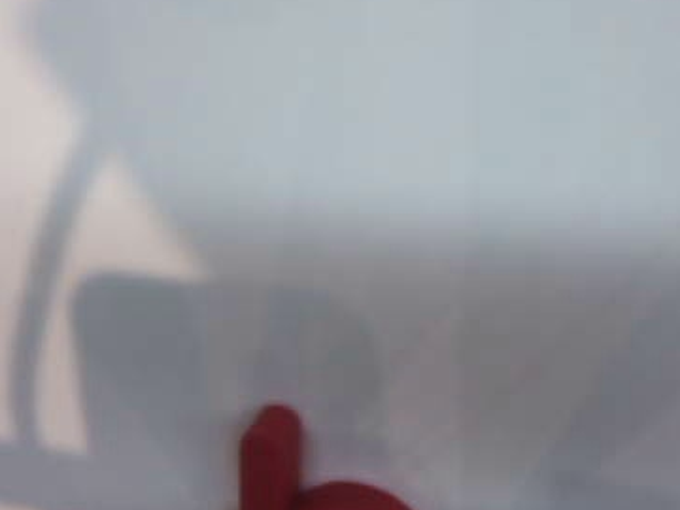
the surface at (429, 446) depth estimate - 9.3 centimetres
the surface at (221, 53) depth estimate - 8.3 centimetres
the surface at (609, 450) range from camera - 8.6 centimetres
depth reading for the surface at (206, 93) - 8.5 centimetres
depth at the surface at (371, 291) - 8.8 centimetres
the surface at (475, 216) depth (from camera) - 8.1 centimetres
